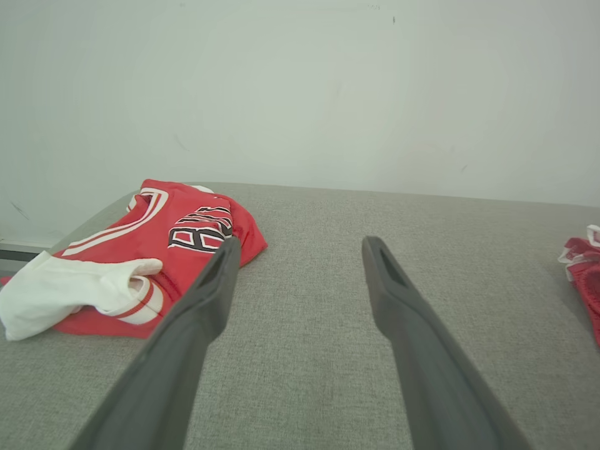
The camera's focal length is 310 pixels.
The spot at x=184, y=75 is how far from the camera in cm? 58.4 centimetres
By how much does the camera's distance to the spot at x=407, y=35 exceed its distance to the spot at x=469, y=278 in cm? 25.1 centimetres
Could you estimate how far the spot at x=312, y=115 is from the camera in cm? 59.8 centimetres
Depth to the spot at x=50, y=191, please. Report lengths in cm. 71.7 centimetres
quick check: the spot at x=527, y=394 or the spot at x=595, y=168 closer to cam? the spot at x=527, y=394
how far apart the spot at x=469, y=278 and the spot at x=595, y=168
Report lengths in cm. 57.2 centimetres
